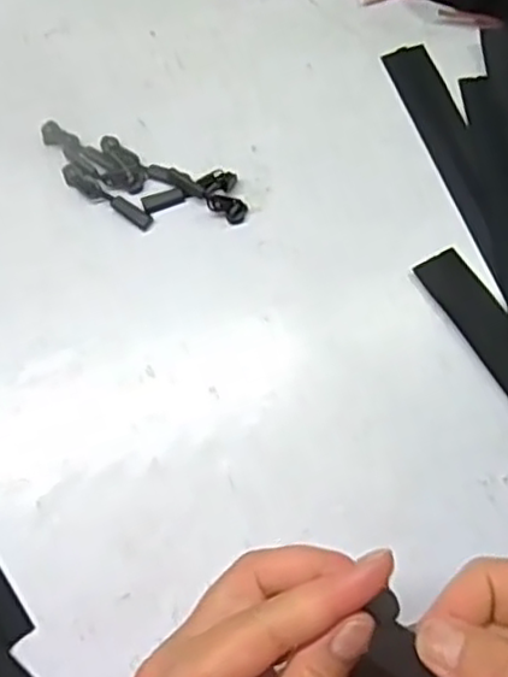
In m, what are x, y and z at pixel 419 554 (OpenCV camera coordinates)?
(0.081, 0.104, 0.380)

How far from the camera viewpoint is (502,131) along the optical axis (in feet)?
1.466

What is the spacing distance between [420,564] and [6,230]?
0.282 meters

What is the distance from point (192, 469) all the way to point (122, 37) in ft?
0.894

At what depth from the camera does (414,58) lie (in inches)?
18.31

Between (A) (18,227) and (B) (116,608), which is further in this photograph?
(A) (18,227)

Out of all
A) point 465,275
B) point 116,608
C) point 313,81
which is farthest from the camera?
point 313,81

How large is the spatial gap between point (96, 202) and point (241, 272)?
0.303ft

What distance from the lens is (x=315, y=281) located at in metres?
0.422

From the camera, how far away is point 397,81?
1.512 ft

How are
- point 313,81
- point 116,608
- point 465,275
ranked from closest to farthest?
point 116,608, point 465,275, point 313,81

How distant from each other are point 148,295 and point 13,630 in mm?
169

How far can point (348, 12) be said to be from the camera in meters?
0.478

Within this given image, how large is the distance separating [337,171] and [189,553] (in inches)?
8.83

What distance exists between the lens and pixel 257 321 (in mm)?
413

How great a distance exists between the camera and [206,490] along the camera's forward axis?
1.274ft

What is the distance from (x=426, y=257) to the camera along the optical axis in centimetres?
42.2

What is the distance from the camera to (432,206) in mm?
434

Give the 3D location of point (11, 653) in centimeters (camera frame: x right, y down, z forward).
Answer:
(-10.6, 13.8, 36.4)

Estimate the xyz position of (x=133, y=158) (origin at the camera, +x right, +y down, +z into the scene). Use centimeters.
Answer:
(-7.0, -10.5, 43.9)

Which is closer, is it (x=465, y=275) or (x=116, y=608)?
(x=116, y=608)

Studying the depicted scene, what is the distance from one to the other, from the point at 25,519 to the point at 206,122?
9.49 inches

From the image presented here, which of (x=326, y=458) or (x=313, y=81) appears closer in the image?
(x=326, y=458)
